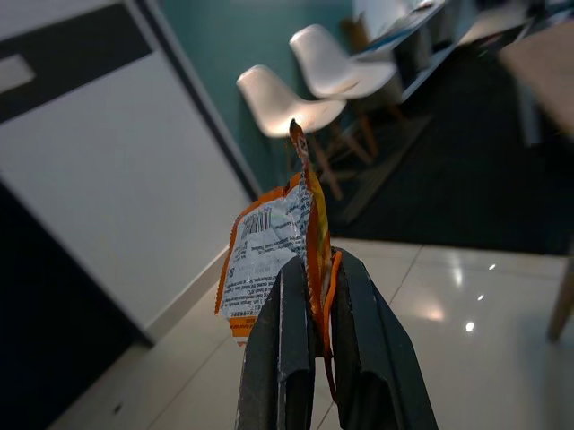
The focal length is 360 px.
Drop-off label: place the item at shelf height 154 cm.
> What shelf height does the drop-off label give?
The label gives a shelf height of 154 cm.
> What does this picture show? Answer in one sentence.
A dark gripper is holding a crumpled orange and white wrapper above a shiny tiled floor in a dim room.
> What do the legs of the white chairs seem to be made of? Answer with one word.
Wood
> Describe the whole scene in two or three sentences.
The view is tilted and shows a dim room with a glossy, pale tiled floor and a dark floor area further back. Two white chairs with wooden legs stand near a teal wall, and part of a table is visible on the right. In the foreground, black gripper fingers hold a crumpled orange and white wrapper with printed text.
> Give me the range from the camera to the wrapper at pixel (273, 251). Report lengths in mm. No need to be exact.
134 mm.
